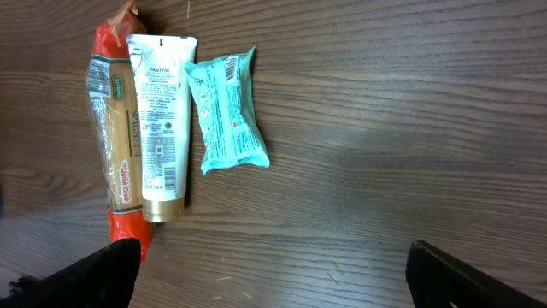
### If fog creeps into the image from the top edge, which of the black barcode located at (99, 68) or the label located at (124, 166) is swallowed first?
the black barcode

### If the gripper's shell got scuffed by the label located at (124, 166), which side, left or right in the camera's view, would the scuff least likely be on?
right

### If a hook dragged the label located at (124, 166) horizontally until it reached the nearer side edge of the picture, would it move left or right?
left

